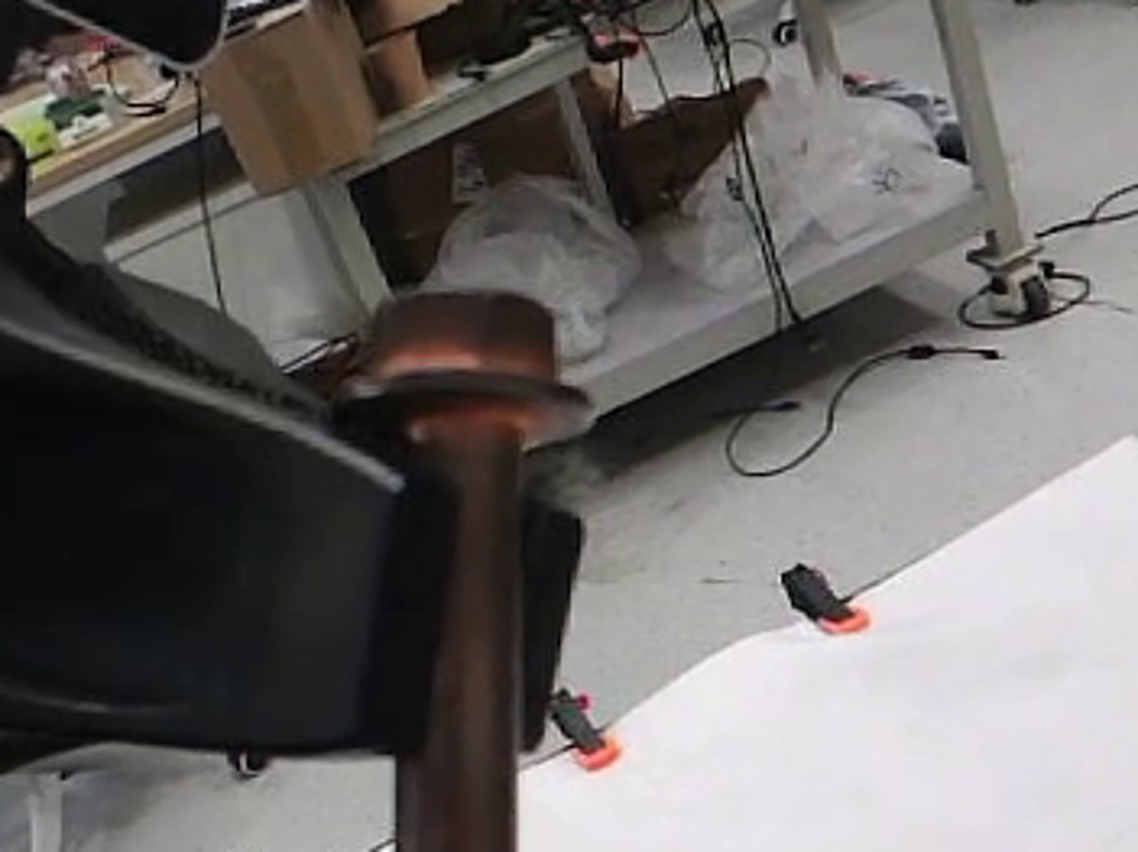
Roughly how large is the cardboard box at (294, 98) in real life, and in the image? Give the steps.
Real size ≈ 21.7 cm
Edge pixels: (263, 21), (324, 174)
Size in pixels = sqrt((324 - 263)^2 + (174 - 21)^2) = 165 px
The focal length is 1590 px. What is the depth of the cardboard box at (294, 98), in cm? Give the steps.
Depth = focal length * real size / size in pixels = 1590 * 21.7 / 165 = 209.1 cm
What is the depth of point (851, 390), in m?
2.633
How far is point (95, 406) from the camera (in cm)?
11.7
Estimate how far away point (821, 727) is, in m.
0.671
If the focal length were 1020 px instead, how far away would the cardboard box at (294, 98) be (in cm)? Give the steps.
Depth = focal length * real size / size in pixels = 1020 * 21.7 / 165 = 134.1 cm
